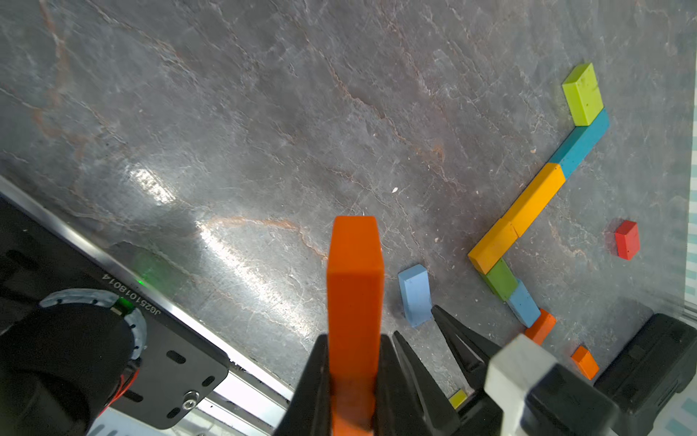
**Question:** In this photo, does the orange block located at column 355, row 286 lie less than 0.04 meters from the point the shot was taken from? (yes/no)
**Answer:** No.

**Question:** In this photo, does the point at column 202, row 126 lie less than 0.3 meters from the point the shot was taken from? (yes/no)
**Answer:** Yes.

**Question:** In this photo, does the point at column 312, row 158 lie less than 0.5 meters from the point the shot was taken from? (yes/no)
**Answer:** Yes.

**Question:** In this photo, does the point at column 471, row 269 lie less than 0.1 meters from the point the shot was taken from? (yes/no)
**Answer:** No.

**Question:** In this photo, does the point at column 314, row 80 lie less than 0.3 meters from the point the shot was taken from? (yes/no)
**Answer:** Yes.

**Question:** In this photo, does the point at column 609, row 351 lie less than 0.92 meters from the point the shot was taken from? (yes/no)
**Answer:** Yes.

